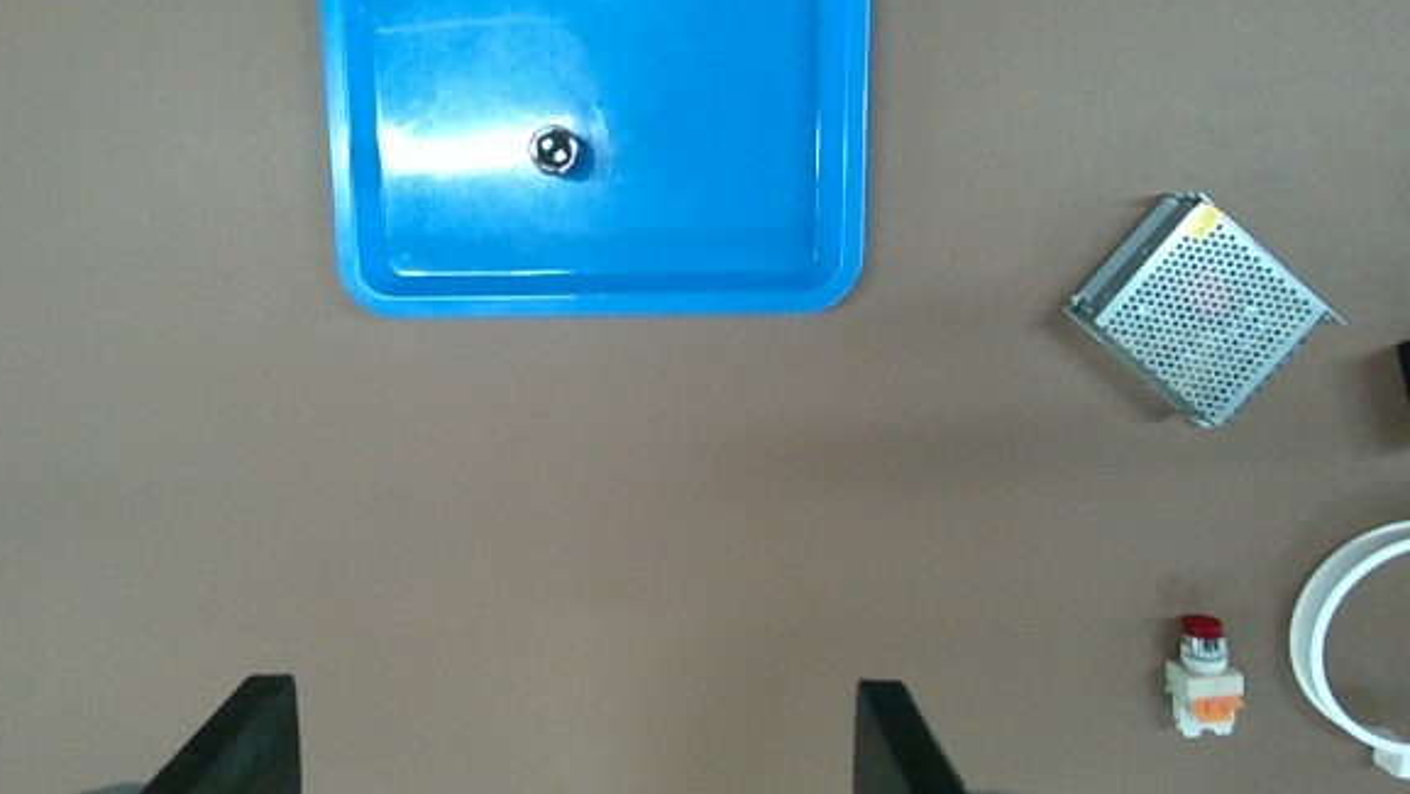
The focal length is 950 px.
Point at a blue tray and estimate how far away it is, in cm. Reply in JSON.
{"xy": [597, 72], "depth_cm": 60.5}
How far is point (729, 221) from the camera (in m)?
0.620
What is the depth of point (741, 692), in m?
0.680
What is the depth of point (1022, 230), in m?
0.616
